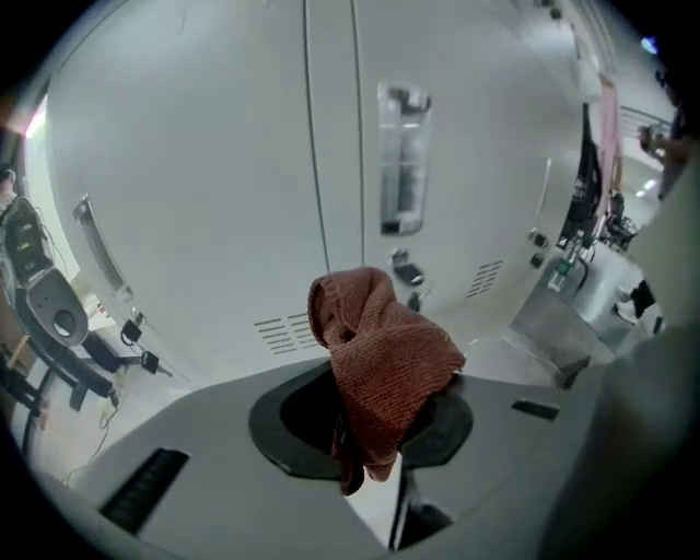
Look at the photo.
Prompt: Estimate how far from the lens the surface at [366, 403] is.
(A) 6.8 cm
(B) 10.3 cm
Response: A

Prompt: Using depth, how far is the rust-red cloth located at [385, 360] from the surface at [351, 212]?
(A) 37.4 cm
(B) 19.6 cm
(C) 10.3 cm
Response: A

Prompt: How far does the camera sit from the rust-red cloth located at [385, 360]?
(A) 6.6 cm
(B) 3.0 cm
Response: A

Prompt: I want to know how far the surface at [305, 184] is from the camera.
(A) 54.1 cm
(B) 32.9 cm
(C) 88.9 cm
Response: B

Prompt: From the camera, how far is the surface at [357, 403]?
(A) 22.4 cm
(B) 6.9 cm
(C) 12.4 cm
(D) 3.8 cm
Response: B

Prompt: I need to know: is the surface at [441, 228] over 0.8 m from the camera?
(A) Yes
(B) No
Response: B

